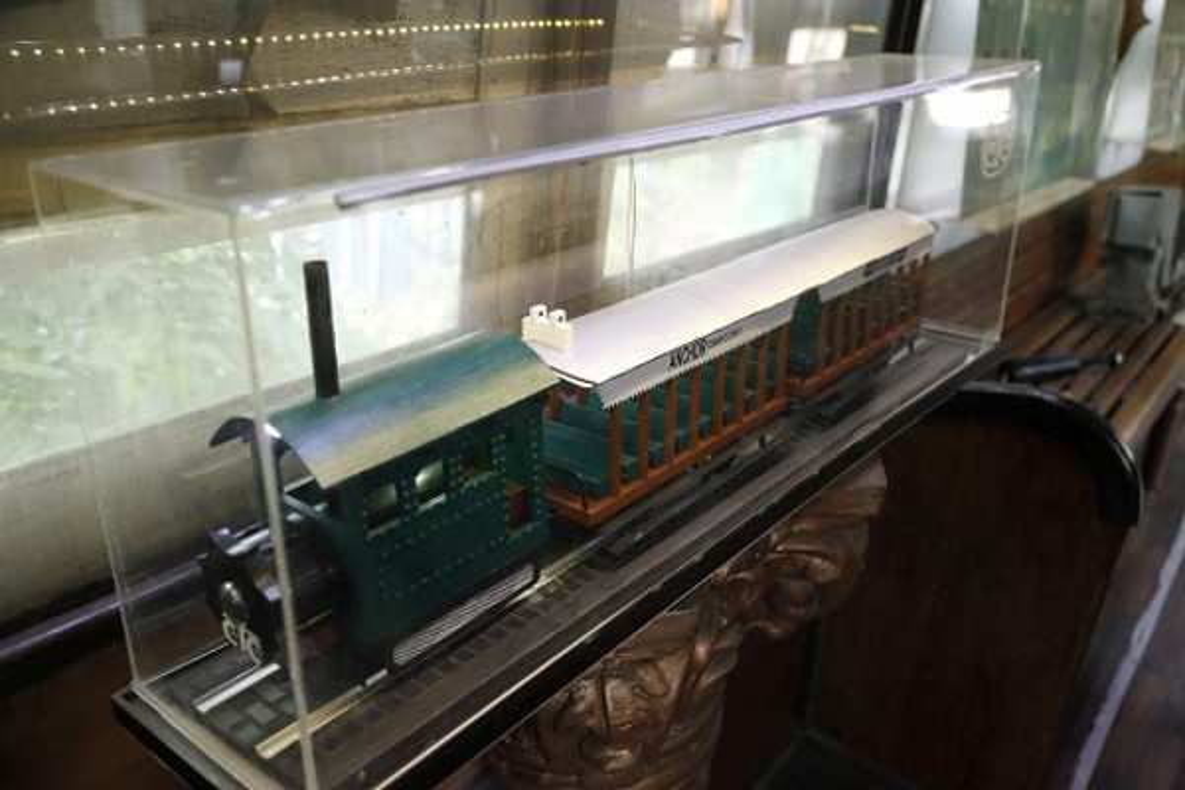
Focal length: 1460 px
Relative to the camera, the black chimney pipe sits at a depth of 90.3 centimetres.
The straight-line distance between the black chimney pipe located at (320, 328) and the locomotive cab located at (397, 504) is 11.9 centimetres.
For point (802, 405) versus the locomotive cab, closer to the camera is the locomotive cab.
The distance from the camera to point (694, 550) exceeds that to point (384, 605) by 18.0 centimetres.
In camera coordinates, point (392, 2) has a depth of 111.2 centimetres.
